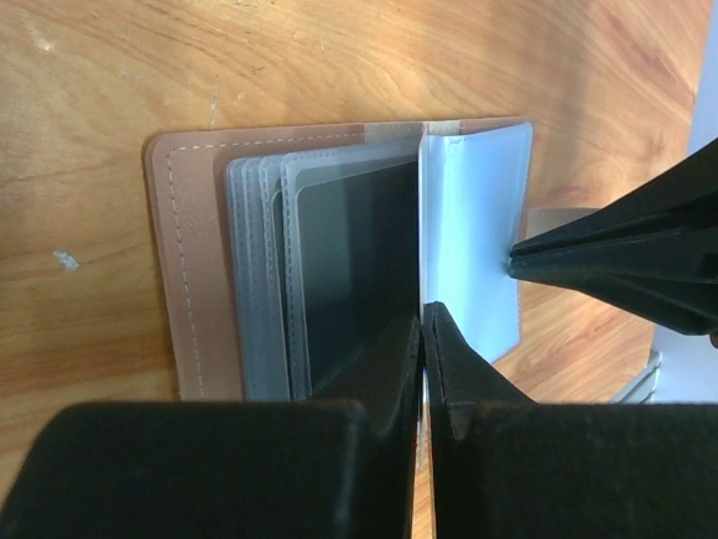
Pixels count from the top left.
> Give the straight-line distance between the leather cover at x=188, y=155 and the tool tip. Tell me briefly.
About 7.3 cm from the leather cover at x=188, y=155.
